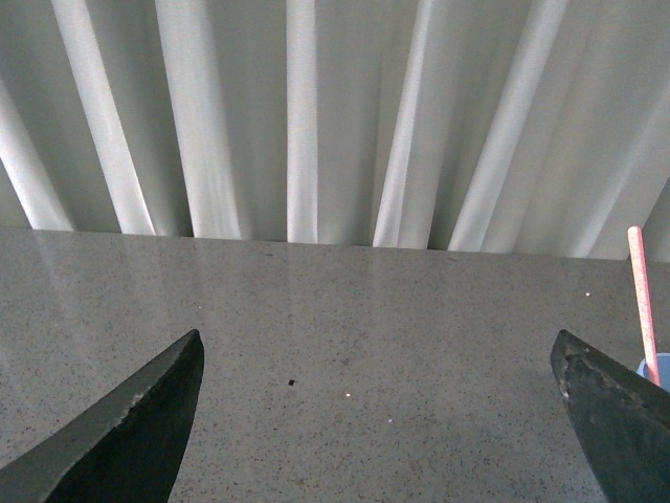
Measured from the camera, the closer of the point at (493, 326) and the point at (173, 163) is the point at (493, 326).
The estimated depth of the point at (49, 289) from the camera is 54.9 centimeters.
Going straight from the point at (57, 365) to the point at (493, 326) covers 49.3 centimeters.
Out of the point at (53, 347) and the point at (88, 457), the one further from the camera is the point at (53, 347).
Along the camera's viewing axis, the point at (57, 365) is 43.8 centimeters out.
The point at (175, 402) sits 8.4 centimeters from the camera.
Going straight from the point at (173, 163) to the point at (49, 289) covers 24.2 centimeters.
